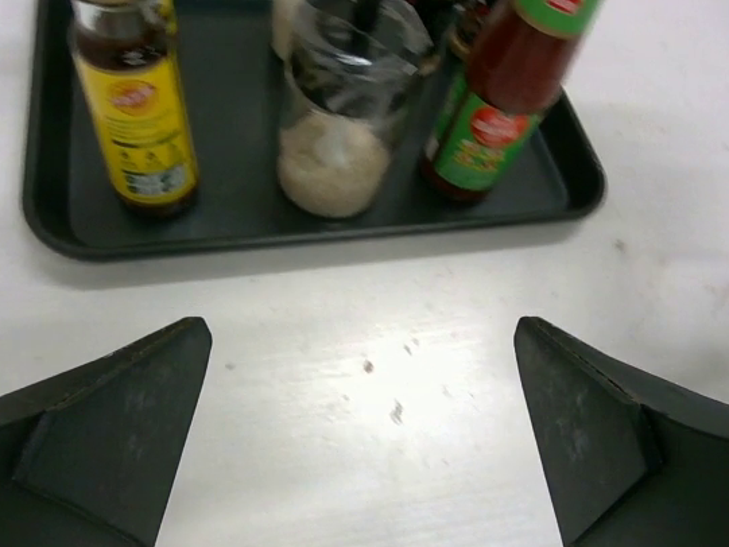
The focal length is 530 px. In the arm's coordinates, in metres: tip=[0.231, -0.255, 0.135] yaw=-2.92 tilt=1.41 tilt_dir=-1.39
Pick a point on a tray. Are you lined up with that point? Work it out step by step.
Tray: pixel (232, 74)
Where the gripper would land if lowered straight down: (301, 430)
Gap right in the picture ≈ -0.064 m
Gap up in the picture ≈ 0.229 m
Picture right, in the arm's axes = (cos(yaw), sin(yaw)) = (cos(-2.92), sin(-2.92)) = (-0.976, -0.220)
Picture up, in the arm's axes = (-sin(yaw), cos(yaw)) = (0.220, -0.976)
Move = gap right × picture right + gap up × picture up = -0.064 × (-0.976, -0.220) + 0.229 × (0.220, -0.976) = (0.113, -0.209) m
Goal = tip + move = (0.231, -0.255) + (0.113, -0.209) = (0.344, -0.464) m
Length of the move = √(0.113² + (-0.209)²) = 0.238 m
Lined up (within 0.02 m)? 0.238 ≥ 0.02, so no
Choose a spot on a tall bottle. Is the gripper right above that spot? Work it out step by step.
Tall bottle: pixel (523, 51)
Where the gripper would land if lowered straight down: (301, 430)
Gap right in the picture ≈ 0.077 m
Gap up in the picture ≈ 0.153 m
Picture right, in the arm's axes = (cos(yaw), sin(yaw)) = (cos(-2.92), sin(-2.92)) = (-0.976, -0.220)
Picture up, in the arm's axes = (-sin(yaw), cos(yaw)) = (0.220, -0.976)
Move = gap right × picture right + gap up × picture up = 0.077 × (-0.976, -0.220) + 0.153 × (0.220, -0.976) = (-0.041, -0.166) m
Goal = tip + move = (0.231, -0.255) + (-0.041, -0.166) = (0.190, -0.421) m
Length of the move = √((-0.041)² + (-0.166)²) = 0.171 m
Lined up (within 0.02 m)? 0.171 ≥ 0.02, so no
